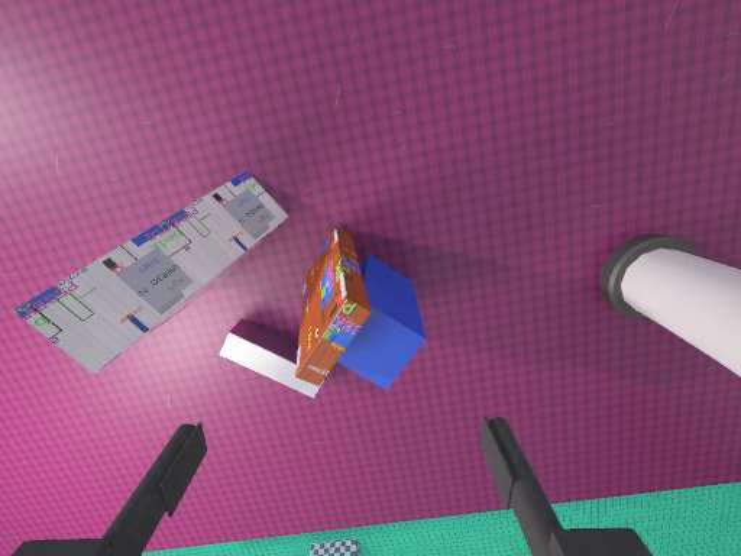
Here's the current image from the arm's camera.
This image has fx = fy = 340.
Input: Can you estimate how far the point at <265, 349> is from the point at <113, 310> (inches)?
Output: 6.2
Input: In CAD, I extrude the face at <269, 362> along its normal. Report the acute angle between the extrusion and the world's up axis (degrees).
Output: 1
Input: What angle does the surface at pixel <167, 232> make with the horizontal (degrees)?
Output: 56
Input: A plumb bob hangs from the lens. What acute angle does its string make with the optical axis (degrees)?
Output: 19
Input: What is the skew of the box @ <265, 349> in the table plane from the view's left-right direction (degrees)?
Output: 28
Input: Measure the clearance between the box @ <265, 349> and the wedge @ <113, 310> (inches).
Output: 1.9
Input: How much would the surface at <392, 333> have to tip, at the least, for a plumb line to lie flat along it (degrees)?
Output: 90
